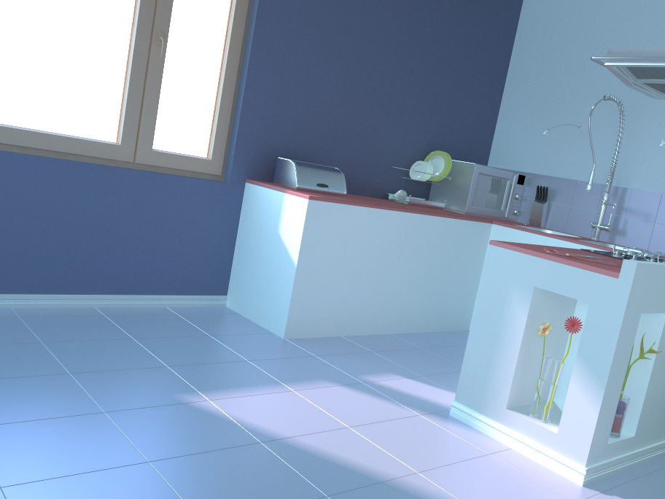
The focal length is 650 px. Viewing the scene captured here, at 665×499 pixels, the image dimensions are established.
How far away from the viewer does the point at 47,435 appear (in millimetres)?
1915

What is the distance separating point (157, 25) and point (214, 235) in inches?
44.3

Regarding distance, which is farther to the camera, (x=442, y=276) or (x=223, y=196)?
(x=442, y=276)

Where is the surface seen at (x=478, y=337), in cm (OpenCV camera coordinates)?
(59, 36, 261)

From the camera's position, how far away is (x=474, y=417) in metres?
2.59

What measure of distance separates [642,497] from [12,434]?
81.2 inches

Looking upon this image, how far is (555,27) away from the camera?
4635mm

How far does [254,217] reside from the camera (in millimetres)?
3608

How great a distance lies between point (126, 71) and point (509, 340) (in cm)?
223

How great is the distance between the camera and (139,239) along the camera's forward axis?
11.1ft

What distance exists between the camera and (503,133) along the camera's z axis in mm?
4925

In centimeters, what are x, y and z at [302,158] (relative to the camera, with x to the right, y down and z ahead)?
(-18, -55, 390)

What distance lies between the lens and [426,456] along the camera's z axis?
88.5 inches

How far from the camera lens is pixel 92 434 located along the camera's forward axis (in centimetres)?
197

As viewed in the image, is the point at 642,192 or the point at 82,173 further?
the point at 642,192

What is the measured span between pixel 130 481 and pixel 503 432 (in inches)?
55.7

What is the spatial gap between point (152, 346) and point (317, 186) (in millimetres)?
1297

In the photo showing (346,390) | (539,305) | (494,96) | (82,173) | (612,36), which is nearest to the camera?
(539,305)

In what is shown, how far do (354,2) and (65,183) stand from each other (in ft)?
6.53

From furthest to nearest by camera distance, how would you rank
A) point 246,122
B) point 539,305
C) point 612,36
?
point 612,36
point 246,122
point 539,305

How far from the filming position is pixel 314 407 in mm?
2503

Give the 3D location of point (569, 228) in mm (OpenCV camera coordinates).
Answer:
(1643, -144, 4450)

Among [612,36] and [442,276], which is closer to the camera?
[442,276]
